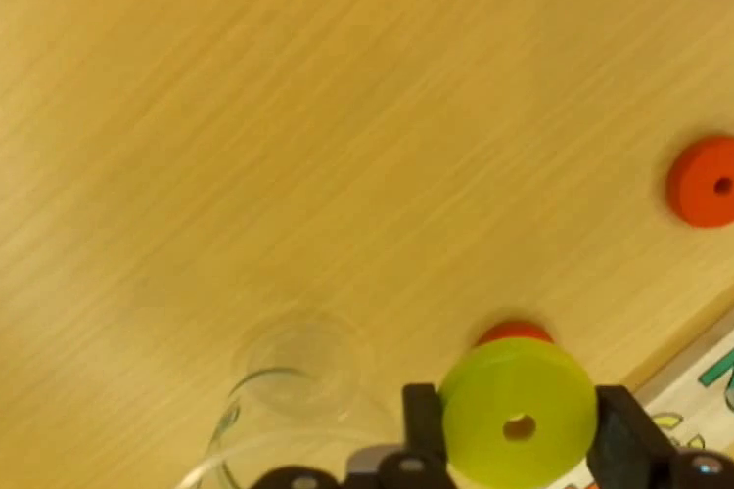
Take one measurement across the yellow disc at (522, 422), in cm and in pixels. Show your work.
Real size ≈ 3.6 cm
Endpoints: (460, 359), (570, 470)
Size in the image = √((570 − 460)² + (470 − 359)²) = 156 px
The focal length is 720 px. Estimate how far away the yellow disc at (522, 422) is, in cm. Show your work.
Distance = focal length × real size ÷ size in the image = 720 × 3.6 ÷ 156 = 16.6 cm
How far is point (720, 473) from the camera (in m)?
0.125
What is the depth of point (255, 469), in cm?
33.0
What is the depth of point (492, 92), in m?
0.263
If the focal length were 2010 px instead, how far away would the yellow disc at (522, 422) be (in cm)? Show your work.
Distance = focal length × real size ÷ size in the image = 2010 × 3.6 ÷ 156 = 46.4 cm
